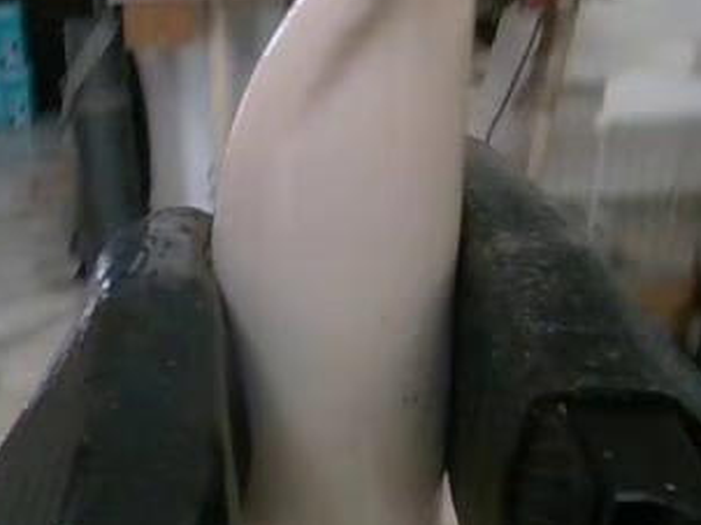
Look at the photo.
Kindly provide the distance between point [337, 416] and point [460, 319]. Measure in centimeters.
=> ~1.3cm
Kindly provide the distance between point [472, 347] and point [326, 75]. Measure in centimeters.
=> ~2.5cm
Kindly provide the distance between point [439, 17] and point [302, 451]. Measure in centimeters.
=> ~3.7cm
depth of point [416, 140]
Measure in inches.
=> It's about 2.8in away.
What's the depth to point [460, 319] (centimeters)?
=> Around 8.0cm.
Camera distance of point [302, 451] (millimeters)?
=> That's 80mm.
